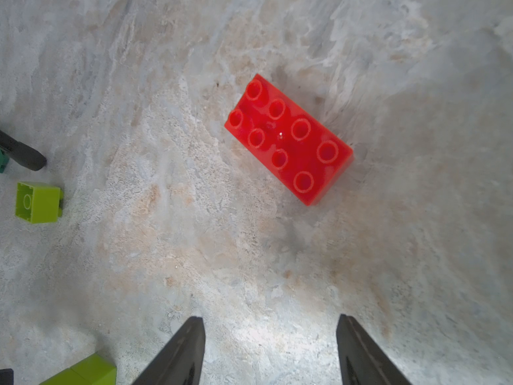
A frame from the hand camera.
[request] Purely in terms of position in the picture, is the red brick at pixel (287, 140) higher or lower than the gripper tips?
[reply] higher
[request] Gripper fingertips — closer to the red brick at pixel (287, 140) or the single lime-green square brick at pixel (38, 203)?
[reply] red brick
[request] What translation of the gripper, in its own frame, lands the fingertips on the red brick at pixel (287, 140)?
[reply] right: 0.3 inches, up: 2.5 inches and forward: 1.9 inches
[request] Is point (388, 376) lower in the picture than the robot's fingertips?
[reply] yes
